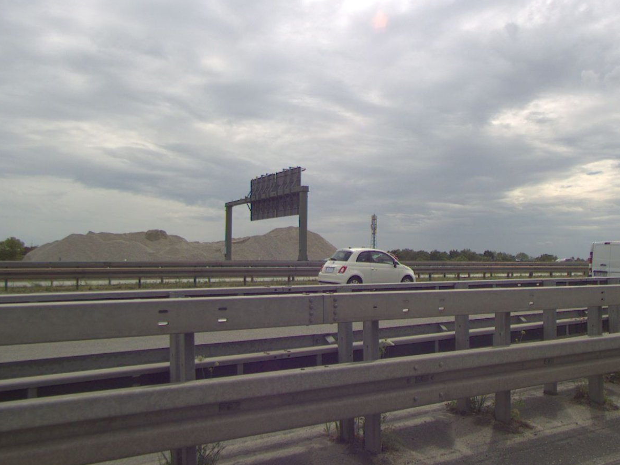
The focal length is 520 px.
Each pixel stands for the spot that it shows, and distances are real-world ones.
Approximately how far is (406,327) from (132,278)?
17.5 meters

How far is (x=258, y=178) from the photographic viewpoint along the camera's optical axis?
171ft

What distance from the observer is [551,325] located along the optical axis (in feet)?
19.0

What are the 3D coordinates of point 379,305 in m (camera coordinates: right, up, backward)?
(0.47, -0.48, -3.49)

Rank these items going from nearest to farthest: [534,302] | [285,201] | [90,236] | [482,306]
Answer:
[482,306], [534,302], [285,201], [90,236]

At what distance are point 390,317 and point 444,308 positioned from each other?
1.57ft

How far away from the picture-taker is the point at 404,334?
460 cm

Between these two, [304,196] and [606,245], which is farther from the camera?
[304,196]

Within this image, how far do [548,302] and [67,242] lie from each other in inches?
3161

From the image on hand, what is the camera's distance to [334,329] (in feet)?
12.7

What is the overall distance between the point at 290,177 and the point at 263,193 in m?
3.93

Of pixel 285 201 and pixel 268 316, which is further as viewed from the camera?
pixel 285 201

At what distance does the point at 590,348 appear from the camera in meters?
4.25

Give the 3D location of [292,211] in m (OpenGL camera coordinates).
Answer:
(-1.60, 1.84, -46.28)

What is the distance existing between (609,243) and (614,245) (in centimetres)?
19

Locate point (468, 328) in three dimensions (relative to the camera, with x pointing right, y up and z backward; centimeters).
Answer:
(157, -91, -502)

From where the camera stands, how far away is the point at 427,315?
3672 mm

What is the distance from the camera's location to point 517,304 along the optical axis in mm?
4180

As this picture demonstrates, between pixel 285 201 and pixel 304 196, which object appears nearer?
pixel 304 196

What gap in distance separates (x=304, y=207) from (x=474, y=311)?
40253 millimetres

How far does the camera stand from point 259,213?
51.5m

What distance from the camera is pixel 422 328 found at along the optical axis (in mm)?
4983

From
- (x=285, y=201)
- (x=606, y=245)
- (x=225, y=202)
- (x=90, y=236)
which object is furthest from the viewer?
(x=90, y=236)
